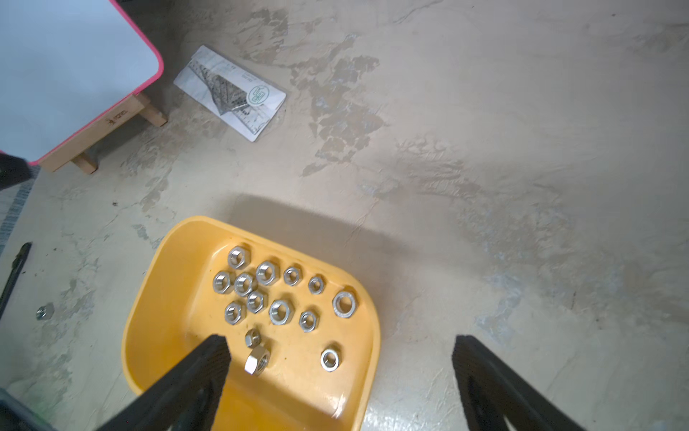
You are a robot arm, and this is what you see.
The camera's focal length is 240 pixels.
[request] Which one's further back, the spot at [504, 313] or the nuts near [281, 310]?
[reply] nuts near [281, 310]
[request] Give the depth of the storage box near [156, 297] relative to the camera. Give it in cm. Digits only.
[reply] 27.0
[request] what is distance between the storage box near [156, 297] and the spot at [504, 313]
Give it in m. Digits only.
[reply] 0.356
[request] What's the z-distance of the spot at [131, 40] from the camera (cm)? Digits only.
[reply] 33.1
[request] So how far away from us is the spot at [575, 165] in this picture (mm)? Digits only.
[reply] 229
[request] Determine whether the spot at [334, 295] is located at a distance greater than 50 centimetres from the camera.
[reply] no
